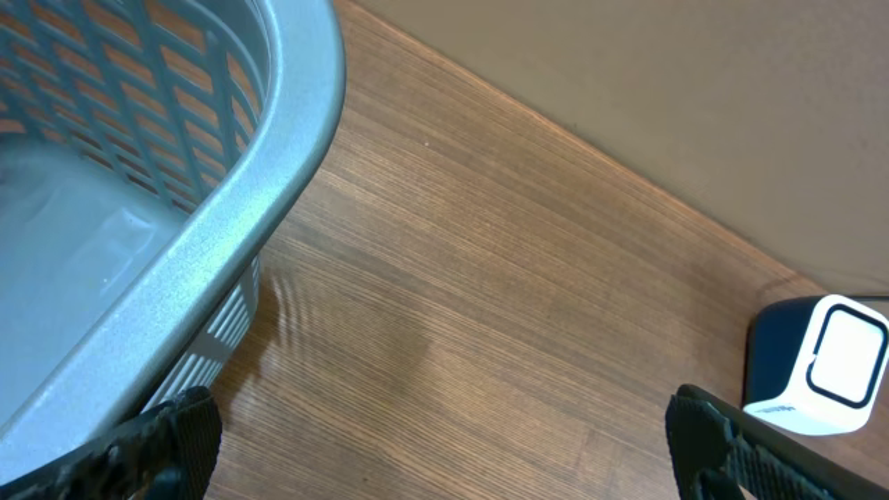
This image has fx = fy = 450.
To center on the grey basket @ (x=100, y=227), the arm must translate left.
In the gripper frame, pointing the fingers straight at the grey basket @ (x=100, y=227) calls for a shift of 0.25 metres to the left and 0.05 metres down.
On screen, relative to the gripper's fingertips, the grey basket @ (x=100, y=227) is higher.
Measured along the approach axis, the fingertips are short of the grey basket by 0.22 metres.
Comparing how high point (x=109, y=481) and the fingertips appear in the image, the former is lower.
